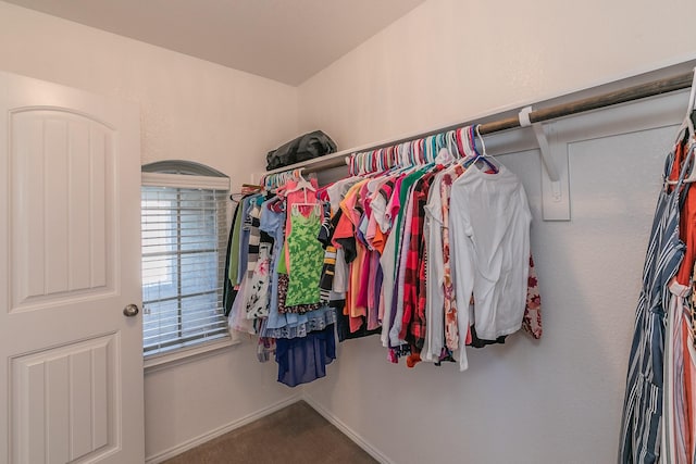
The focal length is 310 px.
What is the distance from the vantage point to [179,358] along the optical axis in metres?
1.95

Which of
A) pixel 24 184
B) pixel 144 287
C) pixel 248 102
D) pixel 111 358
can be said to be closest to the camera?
pixel 24 184

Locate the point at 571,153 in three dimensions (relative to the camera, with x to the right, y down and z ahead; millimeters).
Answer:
(783, -274, 1090)

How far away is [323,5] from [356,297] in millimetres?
1439

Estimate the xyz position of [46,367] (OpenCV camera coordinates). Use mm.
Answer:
(-1360, 613, 1401)

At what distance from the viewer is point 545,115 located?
0.90m

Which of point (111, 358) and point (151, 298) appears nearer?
point (111, 358)

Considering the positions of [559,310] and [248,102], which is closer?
[559,310]

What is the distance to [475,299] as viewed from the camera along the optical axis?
0.96 metres

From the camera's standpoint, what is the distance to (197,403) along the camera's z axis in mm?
2035

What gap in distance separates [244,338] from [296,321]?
87 cm

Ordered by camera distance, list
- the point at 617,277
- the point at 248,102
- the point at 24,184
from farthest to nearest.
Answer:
1. the point at 248,102
2. the point at 24,184
3. the point at 617,277

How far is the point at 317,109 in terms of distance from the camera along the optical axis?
2.30m

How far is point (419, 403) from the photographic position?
1617 millimetres

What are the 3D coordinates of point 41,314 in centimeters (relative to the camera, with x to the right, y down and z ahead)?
(-137, 37, 139)

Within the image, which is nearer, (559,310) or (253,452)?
(559,310)

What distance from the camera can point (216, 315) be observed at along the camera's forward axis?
7.05 feet

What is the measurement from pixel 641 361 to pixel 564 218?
52 centimetres

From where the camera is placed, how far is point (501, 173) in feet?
3.60

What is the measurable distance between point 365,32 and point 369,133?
22.0 inches

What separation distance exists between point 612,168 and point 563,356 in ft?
2.20

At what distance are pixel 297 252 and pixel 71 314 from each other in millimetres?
1102

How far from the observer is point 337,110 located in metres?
2.11
